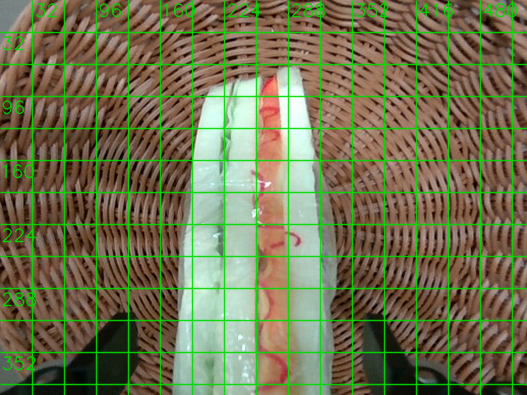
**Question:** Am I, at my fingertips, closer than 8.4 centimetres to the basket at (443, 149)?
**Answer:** No

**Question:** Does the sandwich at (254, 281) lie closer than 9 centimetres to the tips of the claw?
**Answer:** Yes

